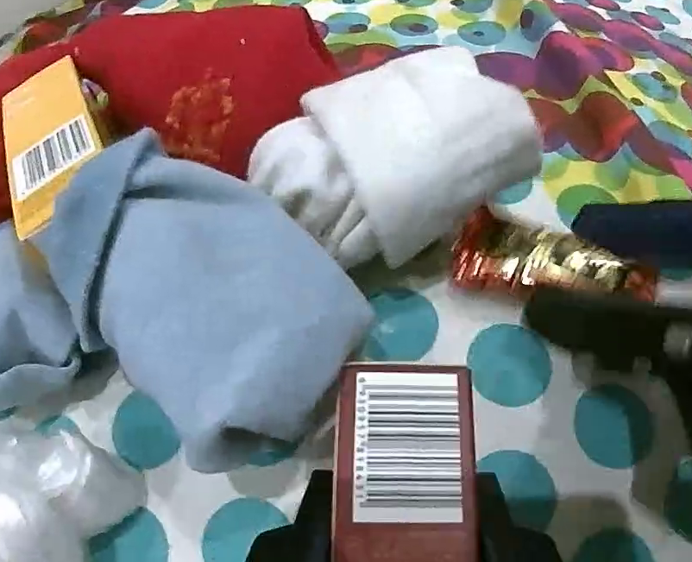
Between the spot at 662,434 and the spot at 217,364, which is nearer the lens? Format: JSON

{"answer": "spot at 217,364"}

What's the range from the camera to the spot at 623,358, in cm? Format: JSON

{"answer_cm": 11.5}

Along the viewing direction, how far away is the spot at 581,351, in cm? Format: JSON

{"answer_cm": 14.0}

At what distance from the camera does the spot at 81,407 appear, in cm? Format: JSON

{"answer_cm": 14.3}

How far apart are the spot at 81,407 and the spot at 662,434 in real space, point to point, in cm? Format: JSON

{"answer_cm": 17.0}

